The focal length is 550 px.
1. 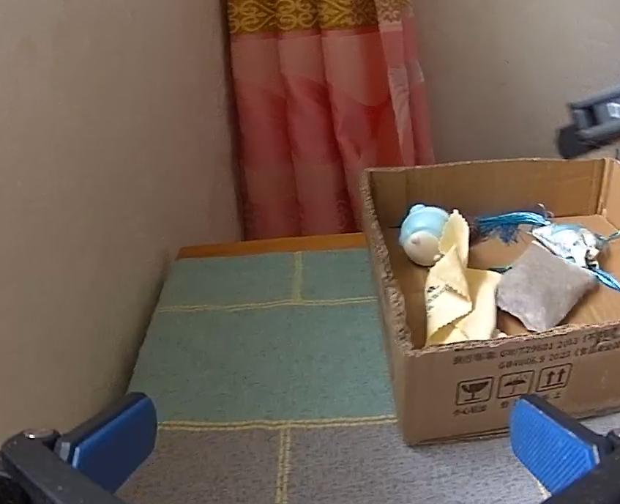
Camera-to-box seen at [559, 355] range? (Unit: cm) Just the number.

26.7

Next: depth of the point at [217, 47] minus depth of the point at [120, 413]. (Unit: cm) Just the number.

63.1

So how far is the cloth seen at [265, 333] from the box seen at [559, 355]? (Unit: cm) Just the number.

21.5

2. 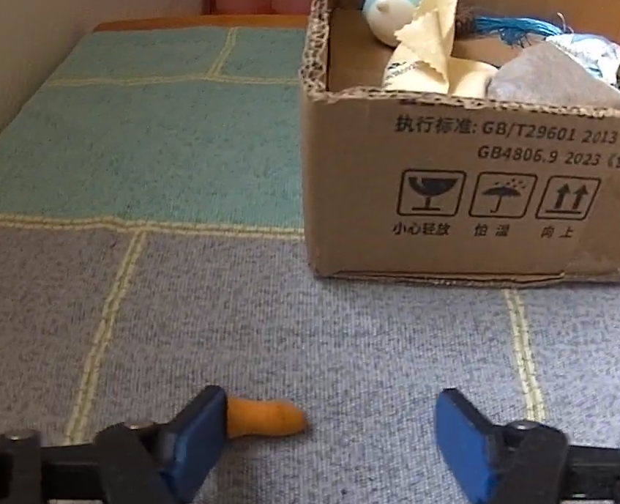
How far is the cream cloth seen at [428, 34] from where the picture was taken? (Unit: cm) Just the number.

24.0

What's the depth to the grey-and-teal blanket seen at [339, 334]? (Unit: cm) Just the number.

18.3

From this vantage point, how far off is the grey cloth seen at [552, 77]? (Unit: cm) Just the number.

24.4

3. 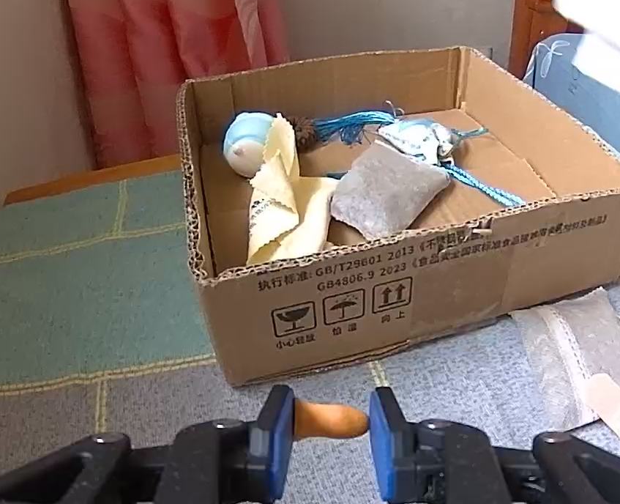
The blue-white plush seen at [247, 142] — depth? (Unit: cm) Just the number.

36.6

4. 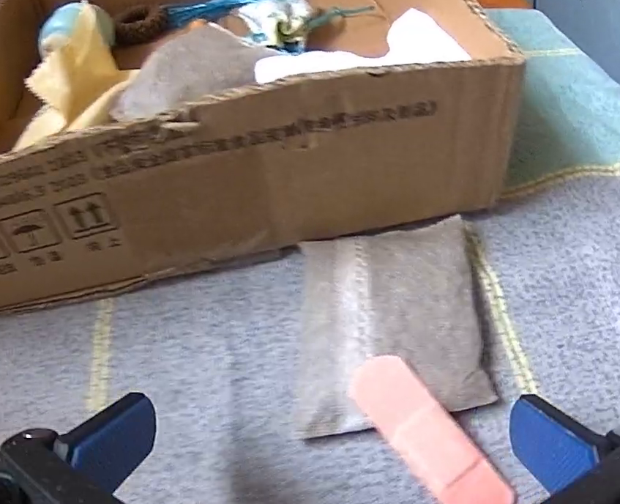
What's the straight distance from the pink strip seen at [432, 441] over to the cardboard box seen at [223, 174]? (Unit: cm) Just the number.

11.0

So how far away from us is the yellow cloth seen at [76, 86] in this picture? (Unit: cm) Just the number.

26.1

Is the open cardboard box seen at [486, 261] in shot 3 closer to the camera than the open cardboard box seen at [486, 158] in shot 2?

no

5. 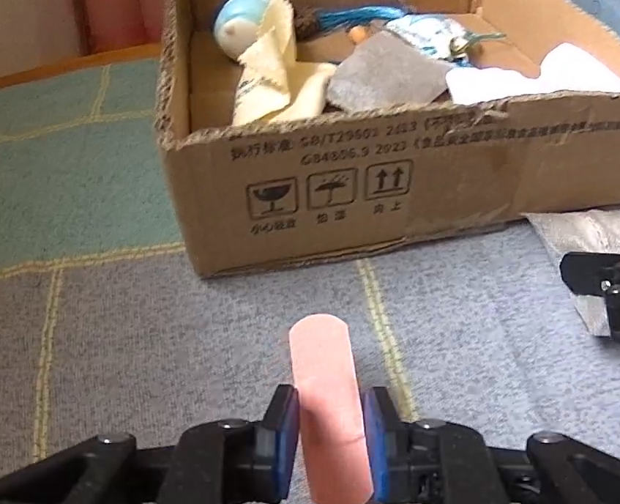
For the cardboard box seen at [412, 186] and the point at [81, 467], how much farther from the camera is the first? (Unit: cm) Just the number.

14.3

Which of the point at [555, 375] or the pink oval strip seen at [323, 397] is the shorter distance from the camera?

pink oval strip seen at [323, 397]

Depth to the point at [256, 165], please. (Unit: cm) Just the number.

20.0

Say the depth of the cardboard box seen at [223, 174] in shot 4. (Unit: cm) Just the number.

18.2

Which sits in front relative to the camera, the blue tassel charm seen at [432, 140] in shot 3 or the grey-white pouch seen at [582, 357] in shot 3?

grey-white pouch

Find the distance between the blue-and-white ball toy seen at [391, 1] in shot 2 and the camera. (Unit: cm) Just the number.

27.5

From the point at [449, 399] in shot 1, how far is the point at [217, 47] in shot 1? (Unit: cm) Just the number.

63.9

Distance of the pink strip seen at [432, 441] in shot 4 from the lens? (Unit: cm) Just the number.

15.9

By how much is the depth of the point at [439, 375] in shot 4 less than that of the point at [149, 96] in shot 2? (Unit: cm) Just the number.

12.3

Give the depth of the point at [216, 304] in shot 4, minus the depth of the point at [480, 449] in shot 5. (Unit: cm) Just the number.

12.1

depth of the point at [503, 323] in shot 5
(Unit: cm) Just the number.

22.6

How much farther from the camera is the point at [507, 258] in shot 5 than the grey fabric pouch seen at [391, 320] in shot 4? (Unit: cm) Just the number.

7.1

